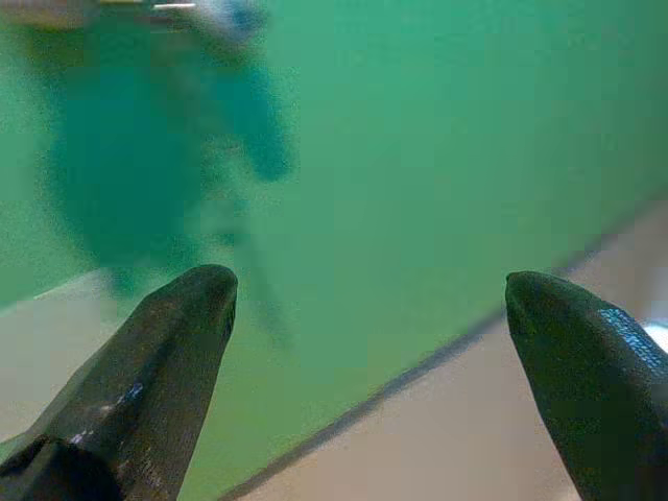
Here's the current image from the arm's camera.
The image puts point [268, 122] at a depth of fifteen centimetres.
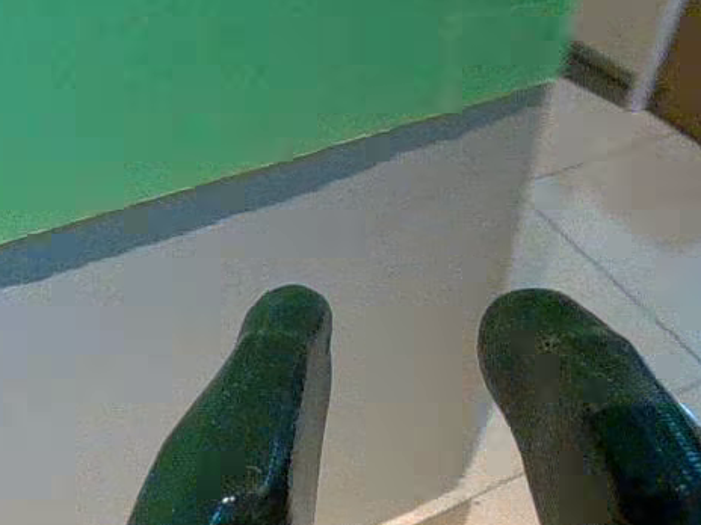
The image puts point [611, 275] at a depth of ninety-nine centimetres.
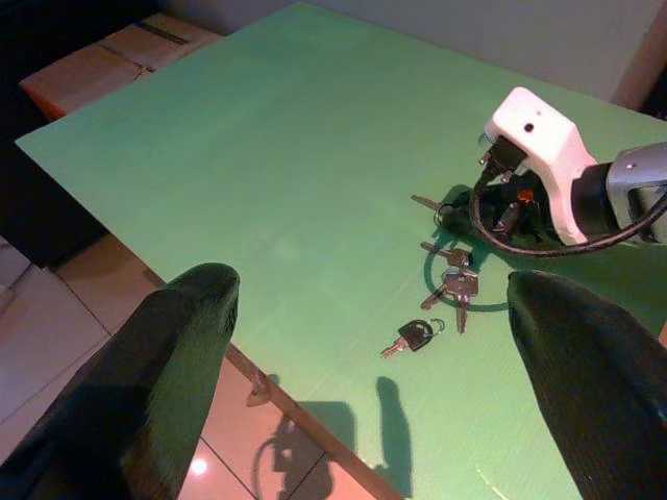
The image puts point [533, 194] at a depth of twenty-nine centimetres.
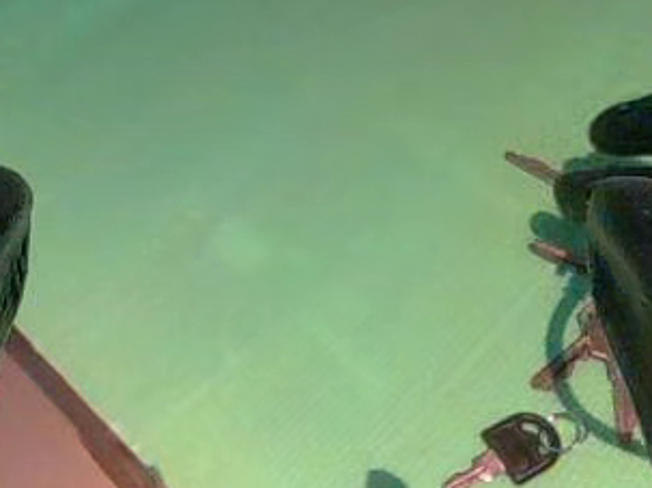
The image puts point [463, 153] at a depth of thirty-nine centimetres.
